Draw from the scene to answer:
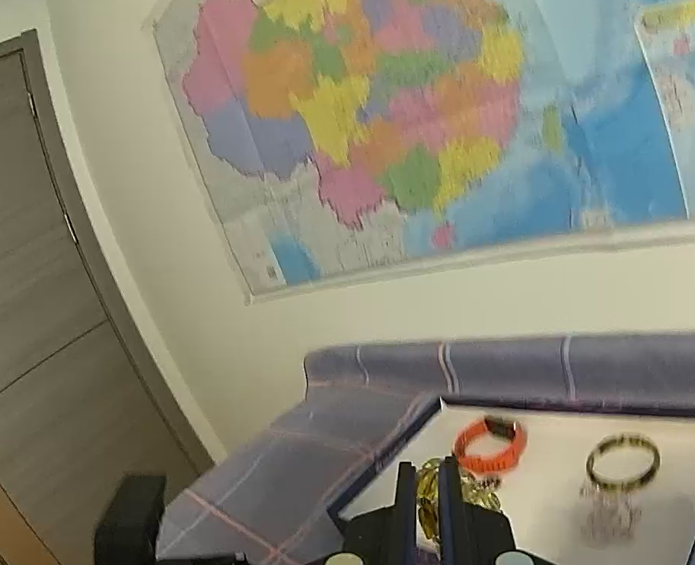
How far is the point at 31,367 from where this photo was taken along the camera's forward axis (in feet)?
4.04

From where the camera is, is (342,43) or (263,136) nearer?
(342,43)

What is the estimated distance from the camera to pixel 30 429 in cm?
119.4

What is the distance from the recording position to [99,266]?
1405mm

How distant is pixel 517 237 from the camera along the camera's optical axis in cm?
46.6

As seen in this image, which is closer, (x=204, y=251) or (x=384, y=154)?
(x=384, y=154)

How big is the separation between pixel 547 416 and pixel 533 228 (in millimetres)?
190

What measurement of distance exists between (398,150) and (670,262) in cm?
32.0

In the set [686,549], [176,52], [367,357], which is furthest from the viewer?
[176,52]

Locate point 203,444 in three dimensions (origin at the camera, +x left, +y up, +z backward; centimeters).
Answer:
(53.3, -55.5, -155.1)

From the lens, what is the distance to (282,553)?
381mm

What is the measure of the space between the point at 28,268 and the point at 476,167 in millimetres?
1410

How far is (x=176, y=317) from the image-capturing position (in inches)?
51.53

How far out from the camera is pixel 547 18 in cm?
34.8

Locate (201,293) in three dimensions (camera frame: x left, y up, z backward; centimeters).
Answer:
(35.6, -1.8, -110.0)

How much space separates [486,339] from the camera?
0.54 m

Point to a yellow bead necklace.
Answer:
(432,489)

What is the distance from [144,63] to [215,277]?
516 mm
